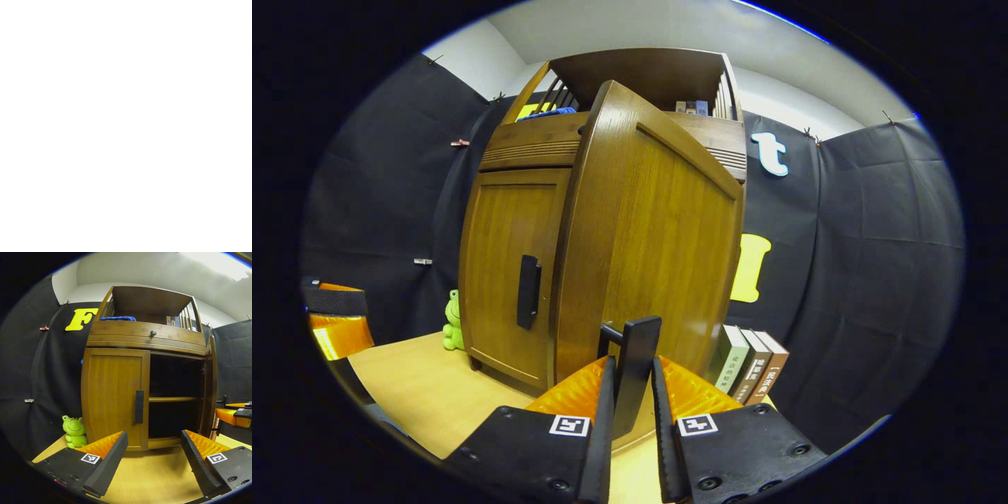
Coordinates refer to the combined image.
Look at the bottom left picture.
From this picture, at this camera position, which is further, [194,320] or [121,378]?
[194,320]

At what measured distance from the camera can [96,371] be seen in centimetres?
45.3

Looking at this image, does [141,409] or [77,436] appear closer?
[141,409]

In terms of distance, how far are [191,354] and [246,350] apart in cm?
91.3

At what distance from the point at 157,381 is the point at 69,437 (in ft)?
2.45

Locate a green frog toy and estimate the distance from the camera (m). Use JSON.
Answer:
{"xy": [74, 431], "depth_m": 0.510}

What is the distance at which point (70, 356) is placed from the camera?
0.90 metres

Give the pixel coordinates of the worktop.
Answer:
[154, 476]

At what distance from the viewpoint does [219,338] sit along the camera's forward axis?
3.147ft

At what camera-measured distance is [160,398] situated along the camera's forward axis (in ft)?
1.50

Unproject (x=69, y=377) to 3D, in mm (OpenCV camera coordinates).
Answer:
(-495, -7, 899)

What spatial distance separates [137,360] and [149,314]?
2.352 ft

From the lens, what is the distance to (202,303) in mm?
1267

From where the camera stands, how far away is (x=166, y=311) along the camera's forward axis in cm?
77.3

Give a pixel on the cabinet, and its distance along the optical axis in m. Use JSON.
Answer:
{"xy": [143, 367], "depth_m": 0.448}

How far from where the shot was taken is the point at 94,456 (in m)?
0.07

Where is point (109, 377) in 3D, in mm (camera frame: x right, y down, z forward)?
(-68, -1, 452)

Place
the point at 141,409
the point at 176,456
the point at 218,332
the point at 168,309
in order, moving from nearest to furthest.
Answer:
the point at 141,409
the point at 176,456
the point at 168,309
the point at 218,332

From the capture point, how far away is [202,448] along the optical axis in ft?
0.23

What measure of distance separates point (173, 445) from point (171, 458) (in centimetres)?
10.9
